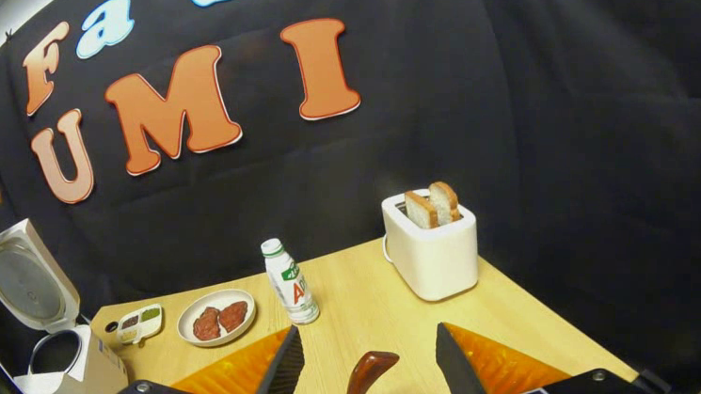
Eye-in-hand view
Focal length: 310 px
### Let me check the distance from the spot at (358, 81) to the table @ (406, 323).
approx. 26.1 in

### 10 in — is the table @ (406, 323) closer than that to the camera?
nope

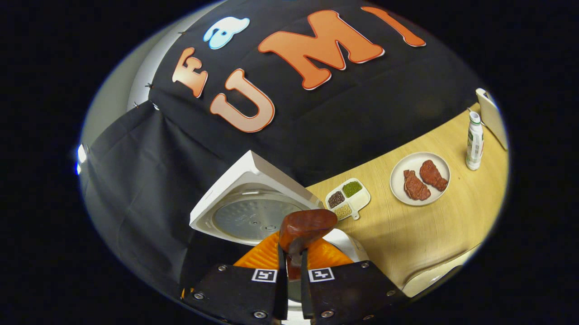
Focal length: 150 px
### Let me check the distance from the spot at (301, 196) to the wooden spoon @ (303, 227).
approx. 4.0 in

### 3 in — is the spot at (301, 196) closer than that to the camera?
nope

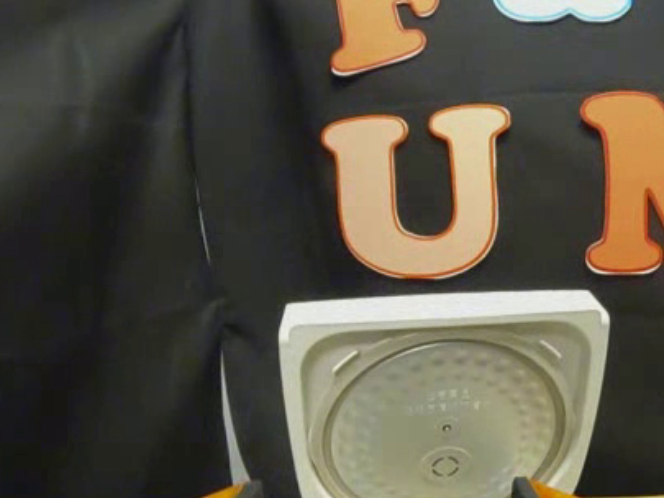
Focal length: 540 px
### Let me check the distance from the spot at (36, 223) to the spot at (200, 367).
approx. 19.9 in

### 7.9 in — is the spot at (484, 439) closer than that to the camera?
nope

